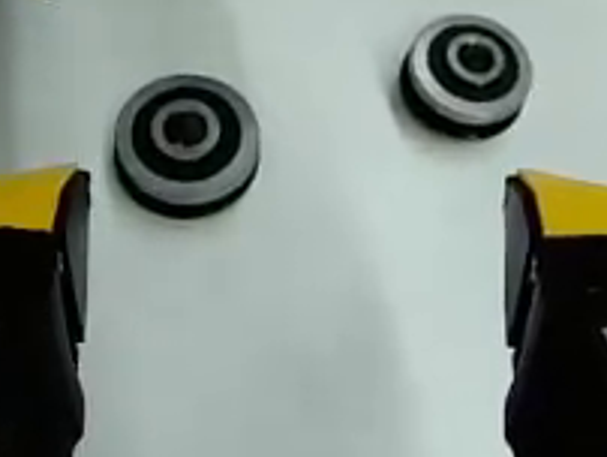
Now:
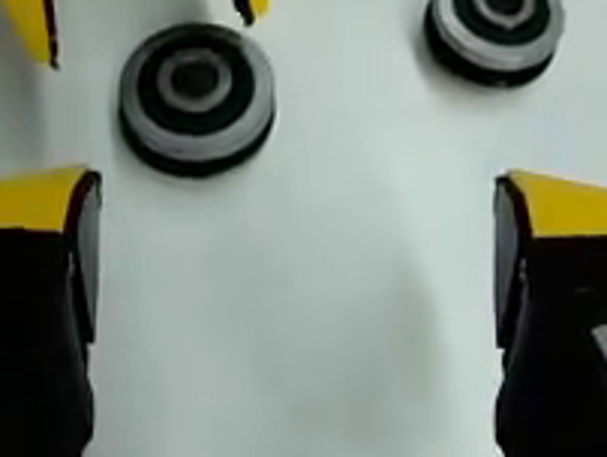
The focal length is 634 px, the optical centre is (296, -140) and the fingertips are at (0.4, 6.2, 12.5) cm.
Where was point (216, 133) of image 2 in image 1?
[204, 180]
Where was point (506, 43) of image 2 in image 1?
[476, 99]
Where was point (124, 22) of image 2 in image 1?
[118, 71]
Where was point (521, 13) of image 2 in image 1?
[491, 71]
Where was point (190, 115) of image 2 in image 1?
[181, 162]
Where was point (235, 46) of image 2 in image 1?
[224, 99]
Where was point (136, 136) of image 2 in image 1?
[130, 179]
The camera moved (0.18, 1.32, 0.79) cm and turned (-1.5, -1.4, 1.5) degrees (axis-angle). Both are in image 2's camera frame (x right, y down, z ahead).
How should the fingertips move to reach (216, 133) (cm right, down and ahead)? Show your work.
In image 1: (204, 180)
Lens distortion: too large to triangulate
Depth ~ 14.8 cm
Right of the camera ~ -2.0 cm
Down from the camera ~ 6.8 cm
Offset = (right, down, depth) - fingertips = (-2.0, 6.8, 14.8) - (0.4, 6.2, 12.5) = (-2.4, 0.6, 2.3) cm
If I closed now, would that point be between the fingertips? no
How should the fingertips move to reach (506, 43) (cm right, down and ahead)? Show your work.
In image 1: (476, 99)
Lens distortion: too large to triangulate
Depth ~ 17.0 cm
Right of the camera ~ 6.0 cm
Down from the camera ~ 5.3 cm
Offset = (right, down, depth) - fingertips = (6.0, 5.3, 17.0) - (0.4, 6.2, 12.5) = (5.6, -0.9, 4.5) cm
If I closed now, would that point be between the fingertips? no
